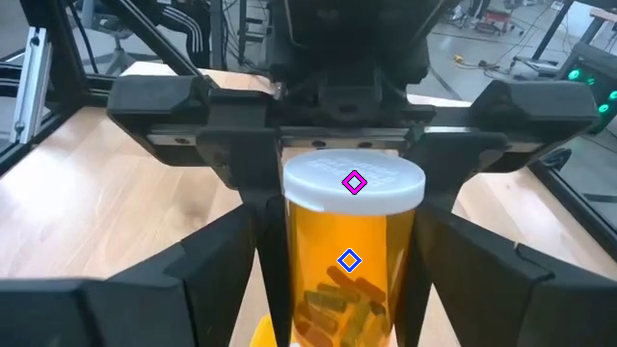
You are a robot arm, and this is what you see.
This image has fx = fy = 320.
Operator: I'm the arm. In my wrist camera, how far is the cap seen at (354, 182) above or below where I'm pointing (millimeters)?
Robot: Viewed through the wrist-mounted camera, the cap seen at (354, 182) is displaced vertically from the gripper's boresight by 22 millimeters up.
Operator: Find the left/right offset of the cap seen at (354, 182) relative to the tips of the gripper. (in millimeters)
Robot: With respect to the gripper tips, the lateral displacement of the cap seen at (354, 182) is 3 millimeters right.
